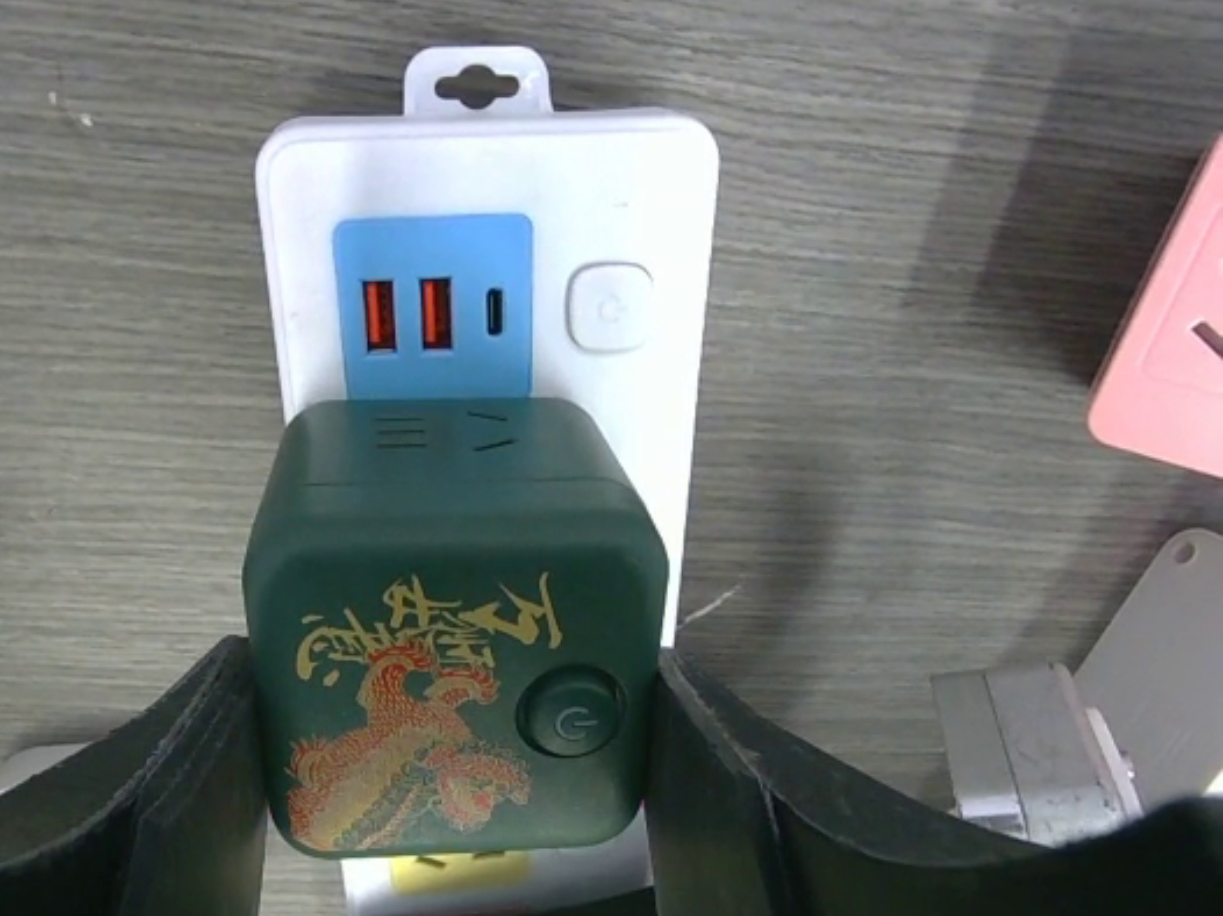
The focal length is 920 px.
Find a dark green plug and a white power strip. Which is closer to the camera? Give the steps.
Dark green plug: at (456, 575), depth ≈ 11.6 cm
White power strip: at (614, 187), depth ≈ 14.7 cm
Depths: 11.6 < 14.7
Closer: dark green plug
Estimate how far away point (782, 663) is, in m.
0.246
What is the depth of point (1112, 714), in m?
0.244
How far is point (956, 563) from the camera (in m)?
0.238
